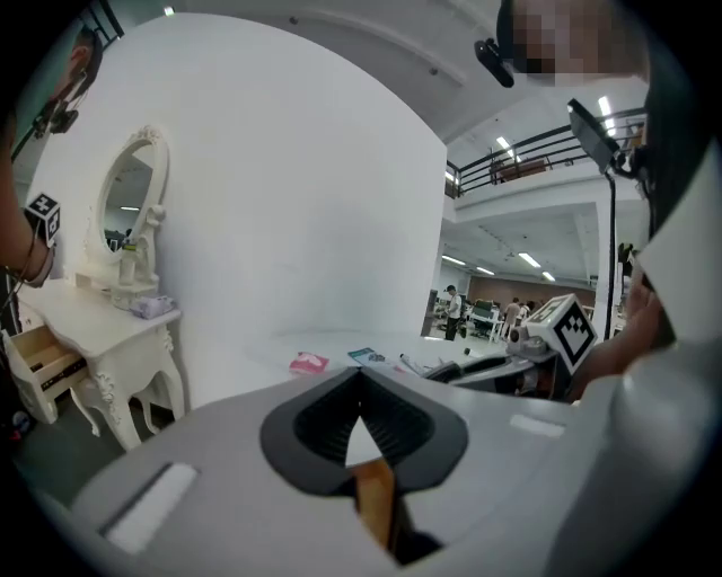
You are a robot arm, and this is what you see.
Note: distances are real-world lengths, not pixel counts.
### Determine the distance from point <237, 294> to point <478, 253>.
Close to 5.510 m.

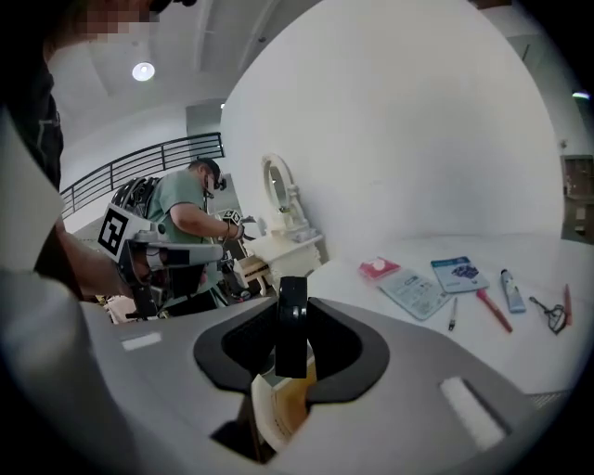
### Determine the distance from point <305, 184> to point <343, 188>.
Close to 0.348 m.

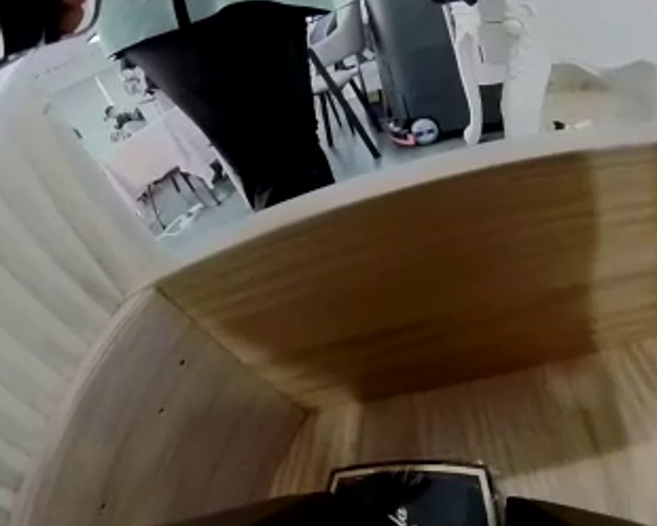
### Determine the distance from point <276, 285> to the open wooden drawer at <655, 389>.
Close to 0.159 m.

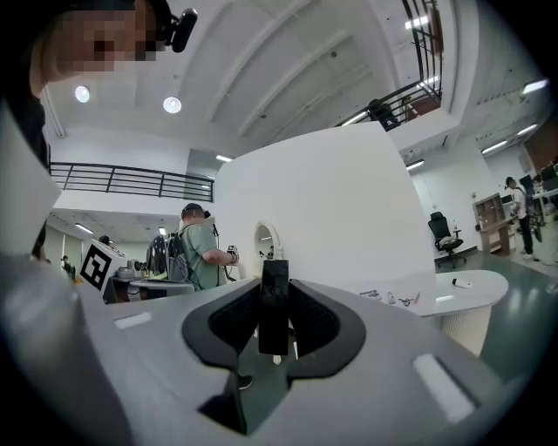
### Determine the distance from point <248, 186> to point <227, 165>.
Close to 1.531 m.

